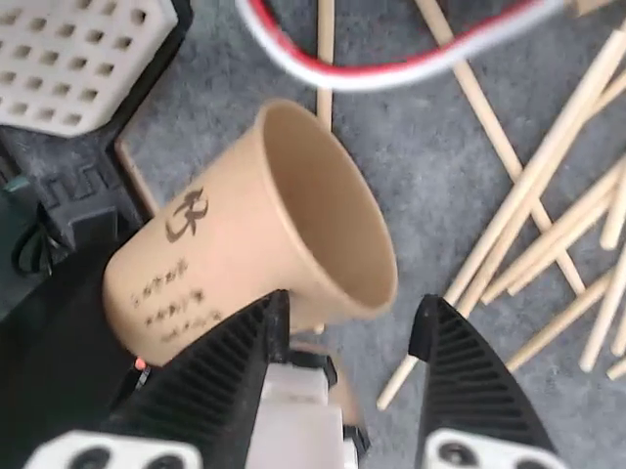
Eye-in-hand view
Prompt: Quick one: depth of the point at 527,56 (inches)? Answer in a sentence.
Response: The camera is separated from the point at 527,56 by 6.4 in.

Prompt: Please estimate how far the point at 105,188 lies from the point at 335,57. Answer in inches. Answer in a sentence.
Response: distance from the point at 105,188 to the point at 335,57 is roughly 4.1 in

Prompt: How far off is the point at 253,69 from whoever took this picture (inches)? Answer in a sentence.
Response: Measured from the camera, the point at 253,69 is 6.5 in away.

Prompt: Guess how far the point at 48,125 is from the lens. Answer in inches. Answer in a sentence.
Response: Relative to the camera, the point at 48,125 sits at a depth of 6.0 in.

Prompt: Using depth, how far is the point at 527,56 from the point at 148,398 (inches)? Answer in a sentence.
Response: The direct distance between the point at 527,56 and the point at 148,398 works out to 6.6 in.

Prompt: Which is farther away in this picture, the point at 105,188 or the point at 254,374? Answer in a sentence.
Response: Of the two, the point at 105,188 and the point at 254,374, the farther is the point at 105,188.

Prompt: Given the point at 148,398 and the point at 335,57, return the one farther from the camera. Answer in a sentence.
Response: Given the point at 148,398 and the point at 335,57, the farther one from the lens is the point at 335,57.

